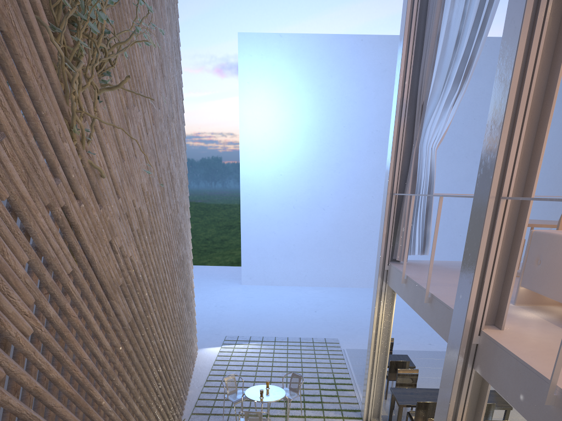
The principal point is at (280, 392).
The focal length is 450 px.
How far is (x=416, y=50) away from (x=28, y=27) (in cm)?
273

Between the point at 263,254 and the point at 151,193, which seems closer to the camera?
the point at 151,193

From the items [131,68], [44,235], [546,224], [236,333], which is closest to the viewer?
[44,235]

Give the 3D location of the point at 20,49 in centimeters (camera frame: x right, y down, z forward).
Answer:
(-64, -84, 110)

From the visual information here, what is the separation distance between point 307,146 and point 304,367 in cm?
560

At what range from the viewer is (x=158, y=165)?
120 inches

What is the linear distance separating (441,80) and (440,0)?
438mm

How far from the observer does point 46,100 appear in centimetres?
126

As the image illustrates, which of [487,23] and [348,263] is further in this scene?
[348,263]

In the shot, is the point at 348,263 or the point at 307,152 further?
the point at 348,263

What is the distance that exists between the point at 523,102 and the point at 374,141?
816 centimetres

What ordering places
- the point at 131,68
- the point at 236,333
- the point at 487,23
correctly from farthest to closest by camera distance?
the point at 236,333 > the point at 487,23 > the point at 131,68

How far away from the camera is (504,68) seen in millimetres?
1504

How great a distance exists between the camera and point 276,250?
947 cm

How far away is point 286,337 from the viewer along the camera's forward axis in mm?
6325

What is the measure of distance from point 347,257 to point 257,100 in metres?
3.36

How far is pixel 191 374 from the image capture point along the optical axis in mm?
4847

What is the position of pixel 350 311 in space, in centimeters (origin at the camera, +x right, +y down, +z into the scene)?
(121, -139, 780)

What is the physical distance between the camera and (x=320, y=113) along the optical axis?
27.7 ft

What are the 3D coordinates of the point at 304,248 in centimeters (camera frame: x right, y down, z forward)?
(49, -300, 945)

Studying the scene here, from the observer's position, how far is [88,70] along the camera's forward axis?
1.55 m

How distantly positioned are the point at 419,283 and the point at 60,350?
2073 millimetres

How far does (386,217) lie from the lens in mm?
3360
